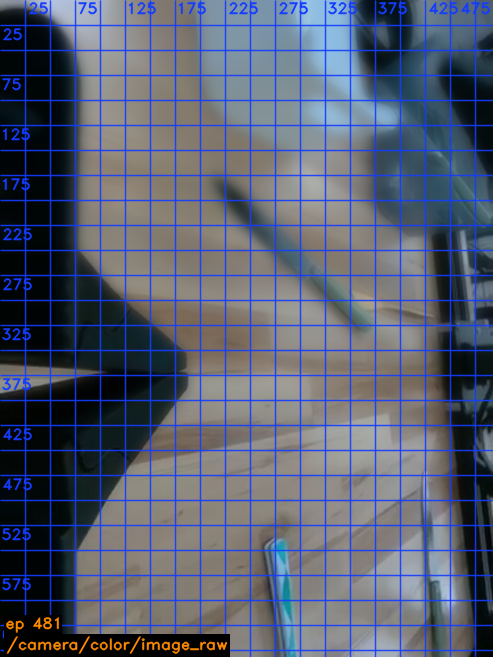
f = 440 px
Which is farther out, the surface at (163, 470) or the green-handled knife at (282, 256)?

green-handled knife at (282, 256)

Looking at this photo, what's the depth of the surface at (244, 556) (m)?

0.262

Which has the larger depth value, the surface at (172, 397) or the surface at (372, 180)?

surface at (372, 180)

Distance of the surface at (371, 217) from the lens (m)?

0.473

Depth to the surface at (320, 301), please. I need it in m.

0.369

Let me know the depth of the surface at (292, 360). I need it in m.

0.327

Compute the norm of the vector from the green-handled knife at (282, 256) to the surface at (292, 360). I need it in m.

0.078

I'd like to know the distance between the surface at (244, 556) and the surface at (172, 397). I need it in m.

0.207

